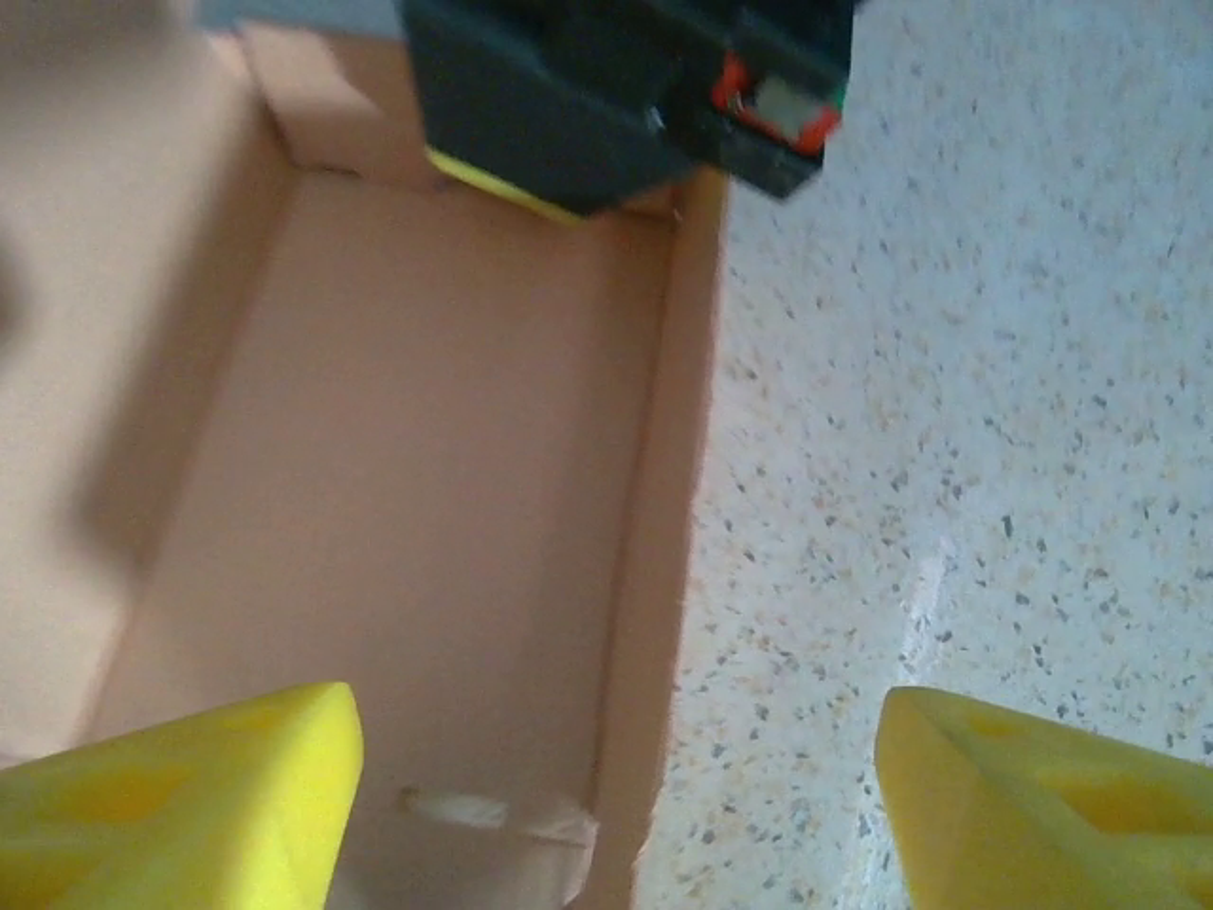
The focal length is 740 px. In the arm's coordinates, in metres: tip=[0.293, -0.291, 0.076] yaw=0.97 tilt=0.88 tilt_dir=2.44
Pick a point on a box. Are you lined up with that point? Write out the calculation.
Box: pixel (361, 427)
Where the gripper would land if lowered straight down: (580, 739)
Error right in the image ~ -0.052 m
Error up in the image ~ 0.066 m
Image right, in the arm's axes = (cos(yaw), sin(yaw)) = (cos(0.97), sin(0.97)) = (0.565, 0.825)
Image up, in the arm's axes = (-sin(yaw), cos(yaw)) = (-0.825, 0.565)
Move = error right * image right + error up * image up = -0.052 * (0.565, 0.825) + 0.066 * (-0.825, 0.565) = (-0.084, -0.006) m
New position = tip + move = (0.293, -0.291) + (-0.084, -0.006) = (0.209, -0.297) m
Distance to move = sqrt((-0.084)**2 + (-0.006)**2) = 0.084 m
Lined up (within 0.02 m)? 0.084 >= 0.02, so no
